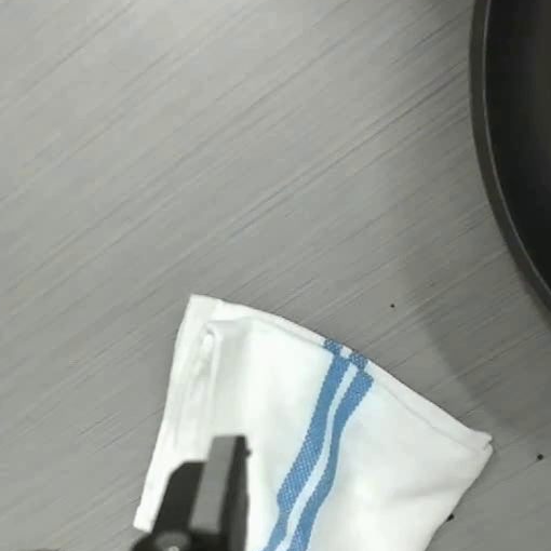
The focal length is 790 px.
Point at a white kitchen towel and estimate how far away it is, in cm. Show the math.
Pixel: (366, 462)
Edges: (165, 404), (443, 521)
Apparent size = √((443 - 165)² + (521 - 404)²) = 302 px
True size ≈ 15.3 cm
Depth = focal length · true size / apparent size = 790 · 15.3 / 302 = 40.0 cm
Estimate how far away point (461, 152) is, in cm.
35.5
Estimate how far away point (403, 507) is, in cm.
39.8
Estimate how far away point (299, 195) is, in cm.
36.6
